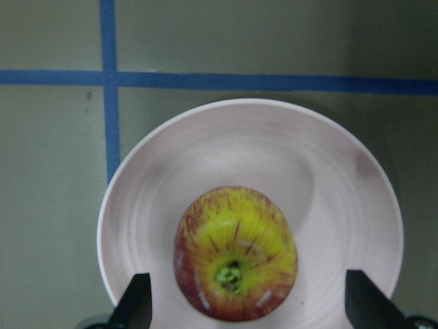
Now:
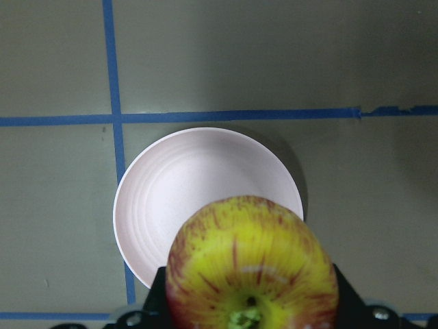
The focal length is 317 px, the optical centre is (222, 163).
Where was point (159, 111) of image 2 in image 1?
[178, 70]
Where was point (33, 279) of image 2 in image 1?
out of view
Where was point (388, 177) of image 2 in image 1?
out of view
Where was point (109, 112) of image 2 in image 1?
[99, 68]
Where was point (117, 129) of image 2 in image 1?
[110, 96]
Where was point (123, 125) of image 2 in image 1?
[120, 89]
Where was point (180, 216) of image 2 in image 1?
hidden
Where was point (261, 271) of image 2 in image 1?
moved
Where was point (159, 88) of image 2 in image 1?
[179, 33]
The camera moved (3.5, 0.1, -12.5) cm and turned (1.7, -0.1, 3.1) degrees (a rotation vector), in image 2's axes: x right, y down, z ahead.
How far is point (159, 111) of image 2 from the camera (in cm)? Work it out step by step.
Same point in image 1: (178, 70)
Lens distortion: small
Corrected for the turn = (178, 70) rotated by (-1.7, 0.1, -3.1) degrees = (174, 83)
Shift in y = 83 - 111 = -28 px
Pixels from centre = 83 - 163 = -80 px
Depth = (focal length * move down - pixels from centre * move ahead) / shift = (317 * 0.1 - (-80) * (-12.5)) / (-28) = (31.7 - 1000) / (-28) = -968.3 / (-28) = 34.6 cm
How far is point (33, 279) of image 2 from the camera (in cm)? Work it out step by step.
Same point in image 1: out of view, so can't triangulate
Depth ~ 38.3 cm
